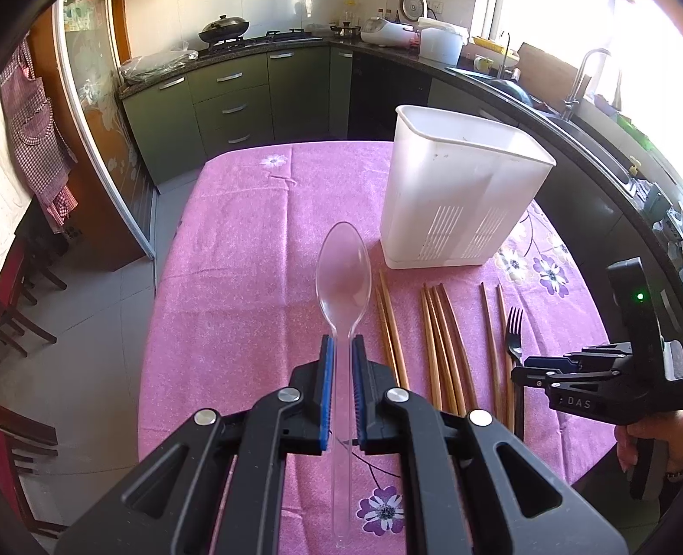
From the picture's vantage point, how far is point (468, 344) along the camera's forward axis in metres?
0.237

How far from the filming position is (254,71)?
3.739ft

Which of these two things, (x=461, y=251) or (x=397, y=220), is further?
(x=461, y=251)

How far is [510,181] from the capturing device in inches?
7.06

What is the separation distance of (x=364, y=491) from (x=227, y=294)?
0.226 m

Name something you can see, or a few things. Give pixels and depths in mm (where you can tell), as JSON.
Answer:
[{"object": "white slotted utensil holder", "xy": [456, 198], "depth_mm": 196}, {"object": "clear plastic spoon", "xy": [344, 268]}, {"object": "purple flowered tablecloth", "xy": [240, 255], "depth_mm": 286}]

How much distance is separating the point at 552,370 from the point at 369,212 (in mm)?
274

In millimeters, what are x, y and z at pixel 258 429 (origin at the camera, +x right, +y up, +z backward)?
(-23, -42, -62)

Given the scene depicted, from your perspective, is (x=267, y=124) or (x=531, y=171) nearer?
(x=531, y=171)

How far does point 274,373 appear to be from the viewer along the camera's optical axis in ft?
0.702

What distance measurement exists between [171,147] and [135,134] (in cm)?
26.6

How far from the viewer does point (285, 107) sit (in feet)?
4.736

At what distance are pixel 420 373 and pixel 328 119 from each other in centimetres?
188.9

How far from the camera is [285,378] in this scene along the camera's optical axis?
0.213 metres

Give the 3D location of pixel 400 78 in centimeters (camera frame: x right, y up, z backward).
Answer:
(25.6, 86.4, -90.2)

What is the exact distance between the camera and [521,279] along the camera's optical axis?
284 mm

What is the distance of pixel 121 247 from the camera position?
3.299 ft
